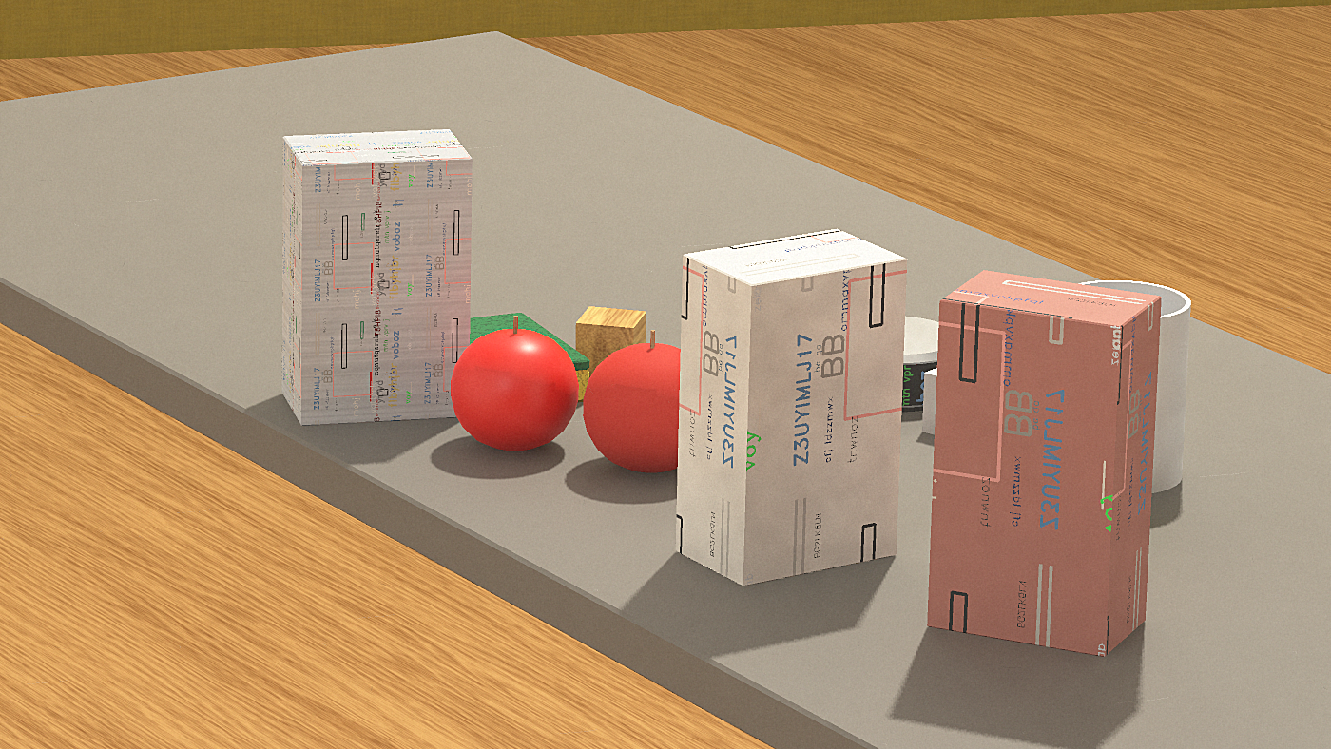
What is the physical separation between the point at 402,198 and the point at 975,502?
463 millimetres

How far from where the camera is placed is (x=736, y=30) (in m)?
7.074

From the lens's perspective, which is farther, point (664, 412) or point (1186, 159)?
point (1186, 159)

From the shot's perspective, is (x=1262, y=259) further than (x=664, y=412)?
Yes

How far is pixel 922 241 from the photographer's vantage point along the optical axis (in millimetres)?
3857

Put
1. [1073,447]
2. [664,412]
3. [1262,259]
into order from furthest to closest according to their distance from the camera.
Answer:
1. [1262,259]
2. [664,412]
3. [1073,447]

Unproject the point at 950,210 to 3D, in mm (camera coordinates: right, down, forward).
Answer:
(299, -172, 6372)

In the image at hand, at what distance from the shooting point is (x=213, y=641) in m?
5.079

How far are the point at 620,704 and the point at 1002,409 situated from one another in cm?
186.4

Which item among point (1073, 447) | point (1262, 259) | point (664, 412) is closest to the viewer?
point (1073, 447)

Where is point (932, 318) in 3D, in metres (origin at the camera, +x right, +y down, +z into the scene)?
(0.163, -0.034, 3.699)

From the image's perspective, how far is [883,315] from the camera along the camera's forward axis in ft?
10.602

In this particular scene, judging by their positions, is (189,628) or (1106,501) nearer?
(1106,501)

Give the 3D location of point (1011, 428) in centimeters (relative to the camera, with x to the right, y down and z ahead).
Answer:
(17.8, 2.8, 312.3)

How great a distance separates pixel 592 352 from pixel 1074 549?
0.512 m

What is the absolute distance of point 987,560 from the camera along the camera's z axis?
10.333ft

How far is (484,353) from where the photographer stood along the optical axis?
11.194 feet

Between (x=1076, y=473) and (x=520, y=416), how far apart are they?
0.411 metres

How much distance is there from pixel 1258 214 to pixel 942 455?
10.774 ft

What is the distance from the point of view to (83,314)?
3668 mm

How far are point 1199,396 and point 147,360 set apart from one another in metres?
0.620

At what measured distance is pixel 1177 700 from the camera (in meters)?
3.080

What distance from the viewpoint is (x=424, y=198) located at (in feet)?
11.308
